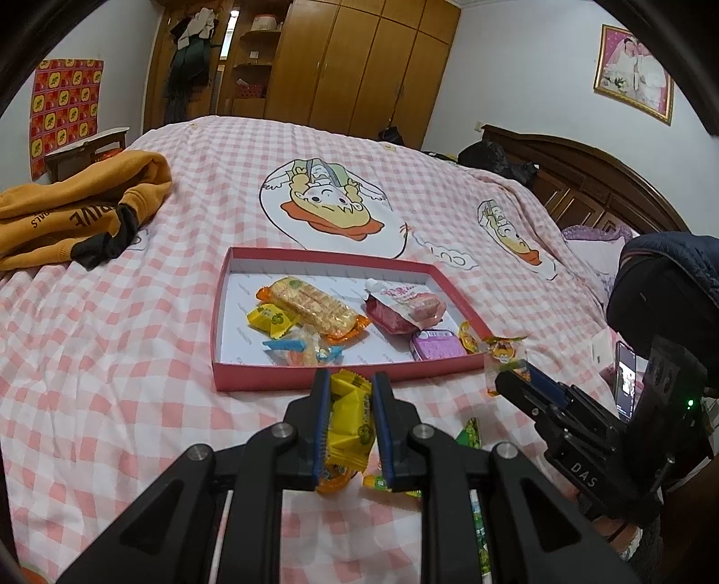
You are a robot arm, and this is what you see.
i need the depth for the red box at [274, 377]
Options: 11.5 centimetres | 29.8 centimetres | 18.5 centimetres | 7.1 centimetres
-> 18.5 centimetres
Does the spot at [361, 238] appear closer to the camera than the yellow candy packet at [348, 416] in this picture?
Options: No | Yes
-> No
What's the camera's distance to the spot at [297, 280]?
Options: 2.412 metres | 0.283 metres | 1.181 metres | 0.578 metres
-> 0.283 metres
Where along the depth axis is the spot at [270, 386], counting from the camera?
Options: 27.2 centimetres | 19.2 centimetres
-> 19.2 centimetres
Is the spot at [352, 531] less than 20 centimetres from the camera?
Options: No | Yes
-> Yes
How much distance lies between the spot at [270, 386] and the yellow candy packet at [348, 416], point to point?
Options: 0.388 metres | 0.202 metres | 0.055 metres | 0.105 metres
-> 0.105 metres
